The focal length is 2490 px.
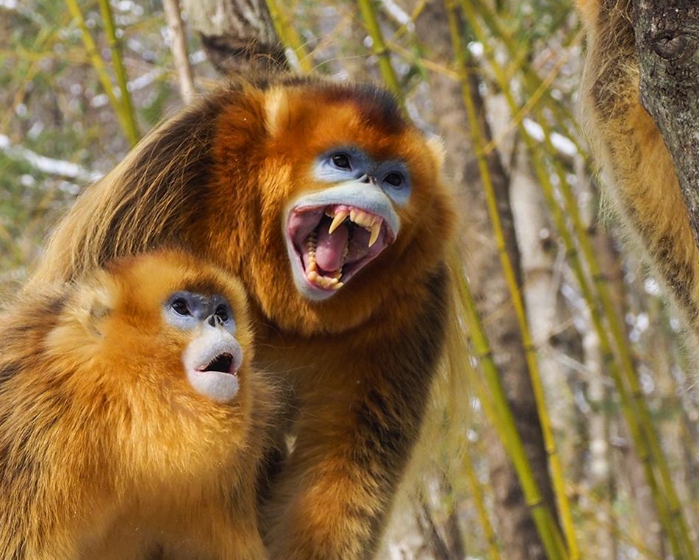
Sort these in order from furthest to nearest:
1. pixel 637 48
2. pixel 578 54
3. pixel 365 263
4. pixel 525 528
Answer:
pixel 578 54 > pixel 525 528 > pixel 365 263 > pixel 637 48

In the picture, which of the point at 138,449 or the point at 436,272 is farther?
the point at 436,272

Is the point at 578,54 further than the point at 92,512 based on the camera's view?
Yes

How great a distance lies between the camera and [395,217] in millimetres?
4849

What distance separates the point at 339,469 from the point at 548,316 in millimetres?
8525

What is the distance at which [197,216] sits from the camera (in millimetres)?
4941

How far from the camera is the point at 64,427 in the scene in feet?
13.3

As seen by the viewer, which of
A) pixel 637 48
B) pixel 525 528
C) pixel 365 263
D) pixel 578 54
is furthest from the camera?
pixel 578 54

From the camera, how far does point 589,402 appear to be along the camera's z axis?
14.8 meters

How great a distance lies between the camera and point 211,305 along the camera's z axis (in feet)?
14.0

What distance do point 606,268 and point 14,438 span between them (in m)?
11.7

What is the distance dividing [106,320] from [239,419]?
0.95 ft

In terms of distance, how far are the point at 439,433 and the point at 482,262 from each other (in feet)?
16.0

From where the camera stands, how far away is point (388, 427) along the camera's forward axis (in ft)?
17.3

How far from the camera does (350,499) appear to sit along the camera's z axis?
513 cm

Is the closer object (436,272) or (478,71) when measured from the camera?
(436,272)

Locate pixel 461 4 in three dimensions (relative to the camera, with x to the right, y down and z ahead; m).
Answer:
(0.37, -0.91, 8.28)

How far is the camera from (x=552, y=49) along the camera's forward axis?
1257cm

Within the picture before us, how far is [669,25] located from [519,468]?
2.86 meters

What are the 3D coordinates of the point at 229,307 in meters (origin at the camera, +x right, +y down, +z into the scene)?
(-0.21, 0.05, 4.34)

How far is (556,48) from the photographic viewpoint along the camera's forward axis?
463 inches

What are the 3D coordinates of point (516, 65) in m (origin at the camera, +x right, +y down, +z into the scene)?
(0.55, -0.71, 8.21)

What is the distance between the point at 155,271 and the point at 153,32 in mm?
11000
